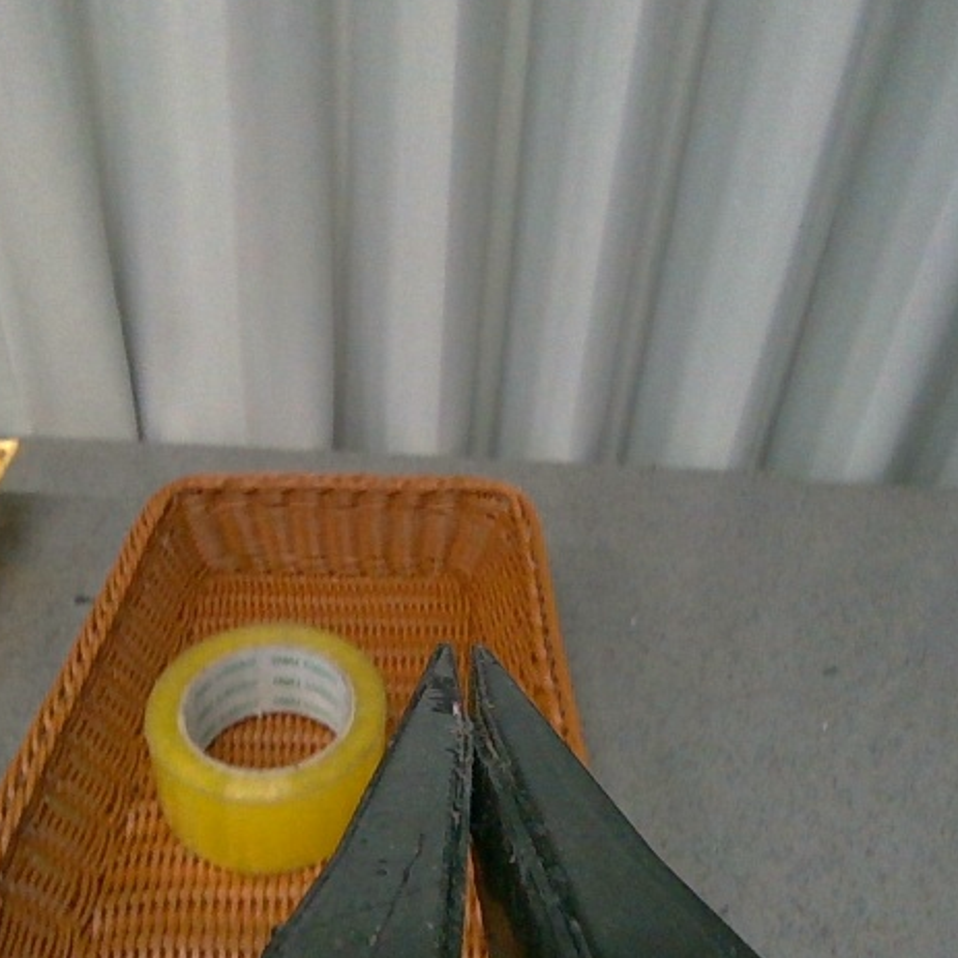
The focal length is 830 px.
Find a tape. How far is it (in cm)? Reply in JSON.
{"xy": [276, 820], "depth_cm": 34.2}
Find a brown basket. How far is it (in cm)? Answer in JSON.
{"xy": [404, 563], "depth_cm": 54.6}
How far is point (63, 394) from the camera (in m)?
0.704
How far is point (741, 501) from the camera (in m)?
0.657
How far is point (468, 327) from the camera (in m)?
0.677
